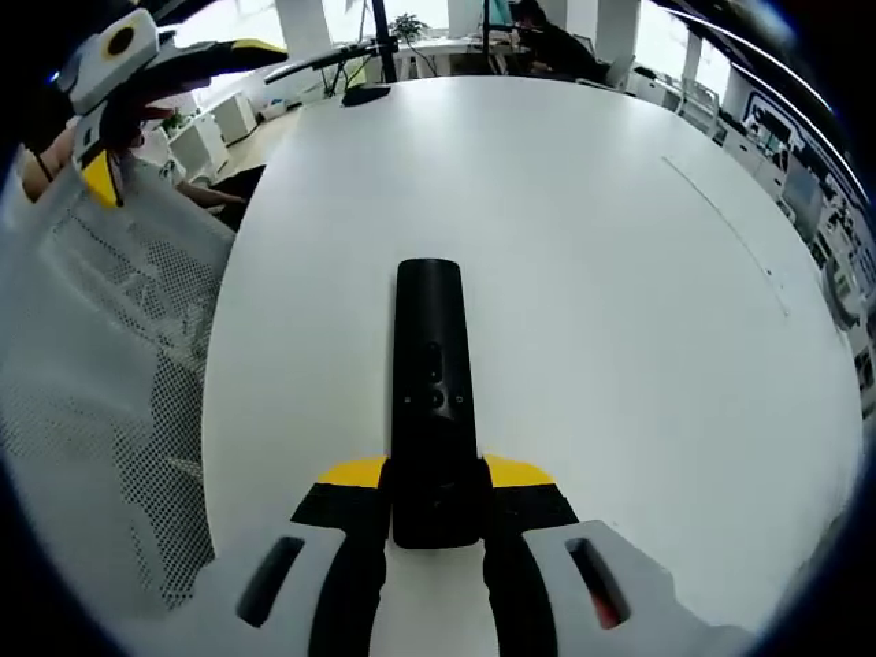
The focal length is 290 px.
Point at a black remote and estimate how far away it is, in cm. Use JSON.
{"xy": [435, 466], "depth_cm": 10.9}
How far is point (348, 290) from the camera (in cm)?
18.2
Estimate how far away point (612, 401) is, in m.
0.13
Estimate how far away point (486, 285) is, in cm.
17.7
